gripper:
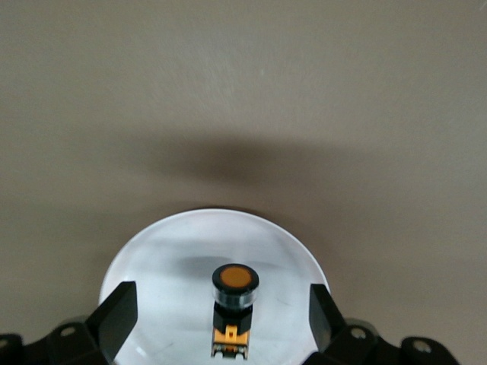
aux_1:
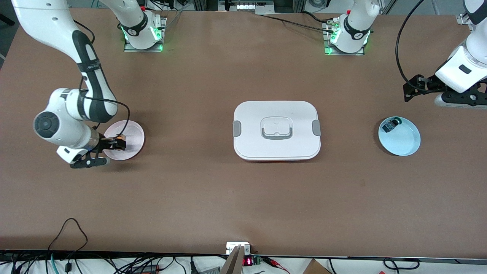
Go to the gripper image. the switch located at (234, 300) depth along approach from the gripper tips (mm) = 38
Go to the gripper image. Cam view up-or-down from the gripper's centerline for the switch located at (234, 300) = down
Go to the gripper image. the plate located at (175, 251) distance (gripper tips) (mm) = 84
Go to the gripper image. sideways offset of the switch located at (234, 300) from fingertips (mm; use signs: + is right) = 4
